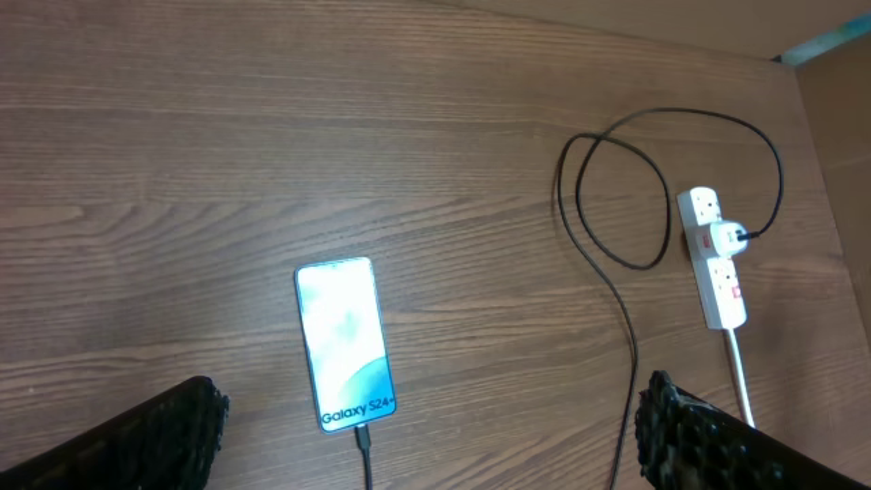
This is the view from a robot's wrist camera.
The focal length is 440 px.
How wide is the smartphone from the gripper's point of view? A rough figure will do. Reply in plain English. From the image, the width of the smartphone is estimated at 7 cm.
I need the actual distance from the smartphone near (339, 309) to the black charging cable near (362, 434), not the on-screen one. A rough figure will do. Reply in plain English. The smartphone near (339, 309) and the black charging cable near (362, 434) are 12 cm apart.
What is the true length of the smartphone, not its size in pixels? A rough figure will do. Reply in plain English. The length of the smartphone is about 16 cm.
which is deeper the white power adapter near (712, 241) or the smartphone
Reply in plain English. In terms of distance to the camera, between the white power adapter near (712, 241) and the smartphone the larger belongs to the white power adapter.
